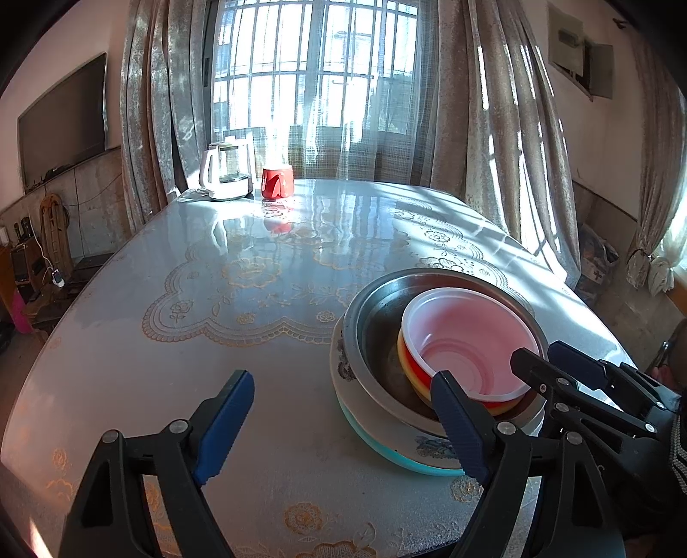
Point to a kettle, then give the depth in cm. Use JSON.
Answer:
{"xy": [225, 174], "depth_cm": 65.8}

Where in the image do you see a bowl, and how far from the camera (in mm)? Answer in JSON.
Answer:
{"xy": [468, 339], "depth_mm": 224}

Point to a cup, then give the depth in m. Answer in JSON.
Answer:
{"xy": [278, 182], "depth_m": 0.608}

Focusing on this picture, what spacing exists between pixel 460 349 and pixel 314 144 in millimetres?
1104

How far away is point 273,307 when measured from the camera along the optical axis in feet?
1.023

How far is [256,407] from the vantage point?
0.676 feet

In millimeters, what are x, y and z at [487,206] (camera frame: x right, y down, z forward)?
(600, -386, 918)

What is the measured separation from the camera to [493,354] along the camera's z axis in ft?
0.679

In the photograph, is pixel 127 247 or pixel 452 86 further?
pixel 452 86

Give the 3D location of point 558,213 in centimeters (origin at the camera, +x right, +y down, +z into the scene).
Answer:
(114.5, -45.6, 98.3)

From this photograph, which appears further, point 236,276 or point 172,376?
point 236,276

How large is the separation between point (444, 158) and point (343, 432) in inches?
44.64

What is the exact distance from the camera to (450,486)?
156 mm

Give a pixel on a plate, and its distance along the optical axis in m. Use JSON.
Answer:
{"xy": [386, 447], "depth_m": 0.145}

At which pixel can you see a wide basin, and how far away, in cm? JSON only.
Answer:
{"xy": [373, 326], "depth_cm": 21.3}

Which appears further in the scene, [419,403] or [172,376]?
[172,376]

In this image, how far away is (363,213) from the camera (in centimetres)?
60.0

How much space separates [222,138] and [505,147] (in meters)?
1.195

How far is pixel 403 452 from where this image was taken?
141 mm

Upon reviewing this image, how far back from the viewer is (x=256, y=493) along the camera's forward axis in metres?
0.146

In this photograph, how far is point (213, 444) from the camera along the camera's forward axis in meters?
0.067

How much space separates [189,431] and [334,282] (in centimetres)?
30.8
